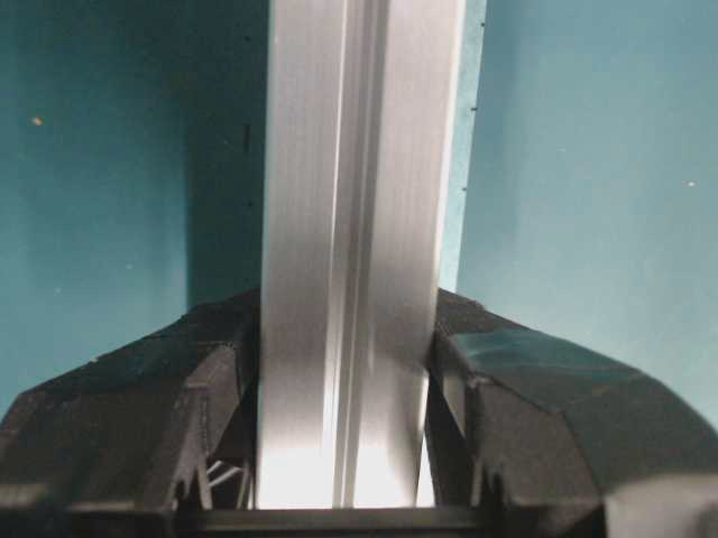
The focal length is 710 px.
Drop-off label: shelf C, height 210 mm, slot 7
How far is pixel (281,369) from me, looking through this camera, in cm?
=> 12.0
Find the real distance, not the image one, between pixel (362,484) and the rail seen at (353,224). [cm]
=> 4.7
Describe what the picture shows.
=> A long silver metal bar with a groove down its length sits between two dark gripper fingers, above a speckled teal surface.
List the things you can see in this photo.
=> Silver metal bar, dark gripper fingers, teal surface
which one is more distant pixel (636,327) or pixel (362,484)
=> pixel (636,327)
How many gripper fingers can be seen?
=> Two gripper fingers can be seen.
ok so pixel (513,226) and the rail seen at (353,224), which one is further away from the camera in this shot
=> pixel (513,226)
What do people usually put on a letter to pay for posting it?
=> A postage stamp
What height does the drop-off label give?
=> The label gives a height of 210 mm.
